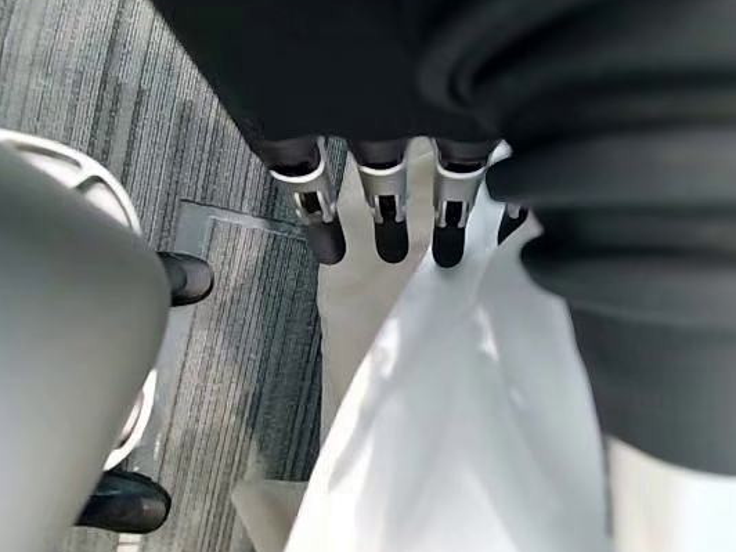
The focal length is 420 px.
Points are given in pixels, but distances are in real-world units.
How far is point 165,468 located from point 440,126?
610mm

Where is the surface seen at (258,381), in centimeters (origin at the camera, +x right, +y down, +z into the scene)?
(-14.4, 13.9, 56.7)

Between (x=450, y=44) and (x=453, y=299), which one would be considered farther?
(x=453, y=299)

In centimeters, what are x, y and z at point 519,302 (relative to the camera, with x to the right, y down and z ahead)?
(5.8, 1.0, 15.5)

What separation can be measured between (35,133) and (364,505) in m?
0.558

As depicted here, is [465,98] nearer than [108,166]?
Yes

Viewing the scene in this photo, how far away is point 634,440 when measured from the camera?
0.209 feet

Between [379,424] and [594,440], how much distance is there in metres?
0.074

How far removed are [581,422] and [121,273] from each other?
15.0 centimetres

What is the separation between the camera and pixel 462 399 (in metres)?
0.152

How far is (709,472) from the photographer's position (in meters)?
0.056

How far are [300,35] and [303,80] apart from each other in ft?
0.035

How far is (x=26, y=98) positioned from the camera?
49.5 cm

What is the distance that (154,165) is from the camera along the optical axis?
0.519 metres

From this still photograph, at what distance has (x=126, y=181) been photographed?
514 mm

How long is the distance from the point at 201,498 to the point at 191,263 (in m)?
0.311

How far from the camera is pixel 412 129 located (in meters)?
0.086

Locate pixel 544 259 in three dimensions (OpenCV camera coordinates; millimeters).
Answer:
(28, -3, 65)

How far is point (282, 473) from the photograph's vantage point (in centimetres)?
58.2

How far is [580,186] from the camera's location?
0.177 ft

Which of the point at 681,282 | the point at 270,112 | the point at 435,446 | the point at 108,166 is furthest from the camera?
the point at 108,166

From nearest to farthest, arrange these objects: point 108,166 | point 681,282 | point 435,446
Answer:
point 681,282, point 435,446, point 108,166

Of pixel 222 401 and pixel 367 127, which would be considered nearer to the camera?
pixel 367 127
